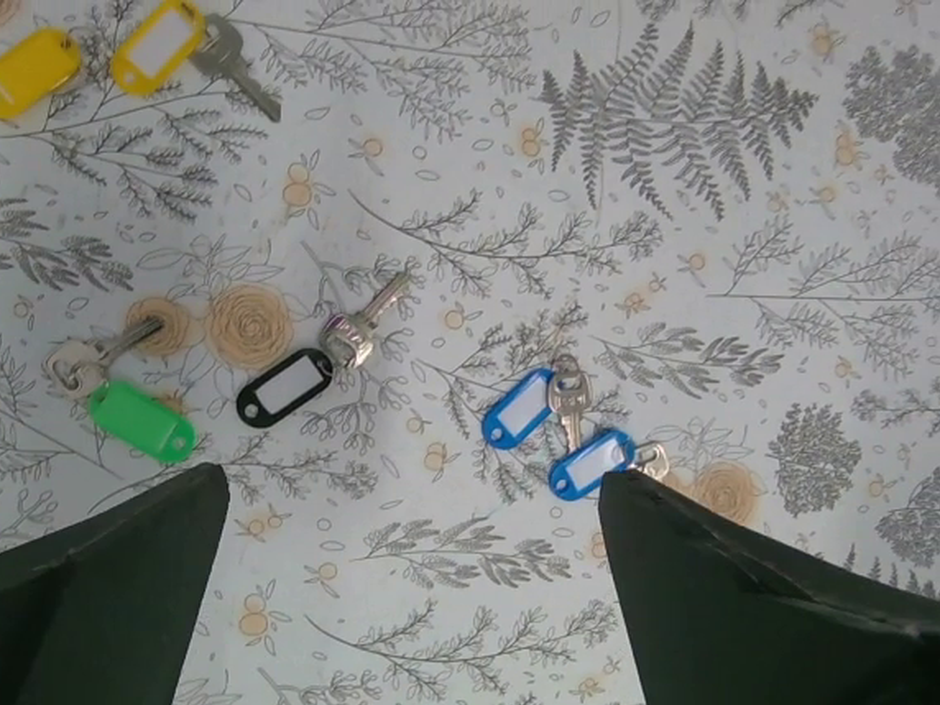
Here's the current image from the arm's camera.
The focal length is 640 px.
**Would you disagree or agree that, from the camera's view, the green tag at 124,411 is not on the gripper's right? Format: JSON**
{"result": "agree"}

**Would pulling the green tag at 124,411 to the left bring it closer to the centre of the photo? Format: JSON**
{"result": "no"}

